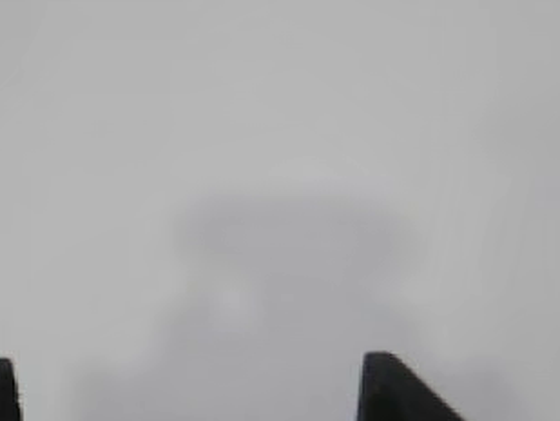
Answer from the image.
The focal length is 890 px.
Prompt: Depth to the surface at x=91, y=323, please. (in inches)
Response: The surface at x=91, y=323 sits about 15 inches away.

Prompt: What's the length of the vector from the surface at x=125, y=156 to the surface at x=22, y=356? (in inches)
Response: It comes to 4 inches.

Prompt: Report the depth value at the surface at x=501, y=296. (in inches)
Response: The camera is 16 inches from the surface at x=501, y=296.

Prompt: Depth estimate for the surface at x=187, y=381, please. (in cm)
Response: 36 centimeters or so.

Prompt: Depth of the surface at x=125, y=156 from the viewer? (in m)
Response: Somewhere near 0.42 meters.

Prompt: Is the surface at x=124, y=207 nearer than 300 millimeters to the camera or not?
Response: no

